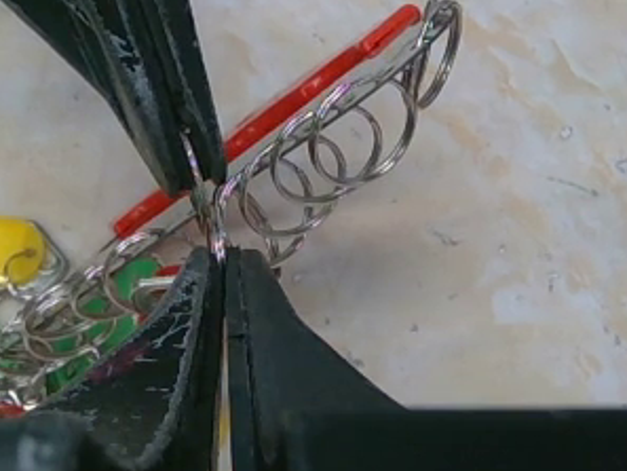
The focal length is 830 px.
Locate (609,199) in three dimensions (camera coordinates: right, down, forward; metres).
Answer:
(0.105, -0.013, 0.303)

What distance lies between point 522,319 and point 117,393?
0.682 ft

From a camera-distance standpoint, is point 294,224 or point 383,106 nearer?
point 294,224

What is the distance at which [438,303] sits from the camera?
27.4 cm

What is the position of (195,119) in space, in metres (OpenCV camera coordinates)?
(-0.023, -0.022, 0.156)

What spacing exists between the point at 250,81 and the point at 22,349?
0.122m

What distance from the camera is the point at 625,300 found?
0.945ft

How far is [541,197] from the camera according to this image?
0.975 feet

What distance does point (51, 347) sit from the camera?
22.8 centimetres

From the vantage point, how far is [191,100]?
15.4cm

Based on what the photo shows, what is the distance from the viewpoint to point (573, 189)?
0.301 meters

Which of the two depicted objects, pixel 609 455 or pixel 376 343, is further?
pixel 376 343

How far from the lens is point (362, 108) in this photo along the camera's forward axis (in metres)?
0.288

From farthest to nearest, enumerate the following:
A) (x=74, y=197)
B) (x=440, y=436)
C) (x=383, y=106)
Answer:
(x=383, y=106) > (x=74, y=197) > (x=440, y=436)

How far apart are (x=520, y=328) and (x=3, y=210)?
16.9 centimetres

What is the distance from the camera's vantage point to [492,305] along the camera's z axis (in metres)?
0.277

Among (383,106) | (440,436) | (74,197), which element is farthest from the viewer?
(383,106)

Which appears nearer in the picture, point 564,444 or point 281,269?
point 564,444

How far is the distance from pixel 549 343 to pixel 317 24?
139 millimetres

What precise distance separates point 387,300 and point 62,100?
4.99 inches

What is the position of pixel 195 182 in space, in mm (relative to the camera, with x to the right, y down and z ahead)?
(-23, -10, 162)

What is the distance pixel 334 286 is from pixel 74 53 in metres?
0.123

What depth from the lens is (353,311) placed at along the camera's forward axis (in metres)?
0.266
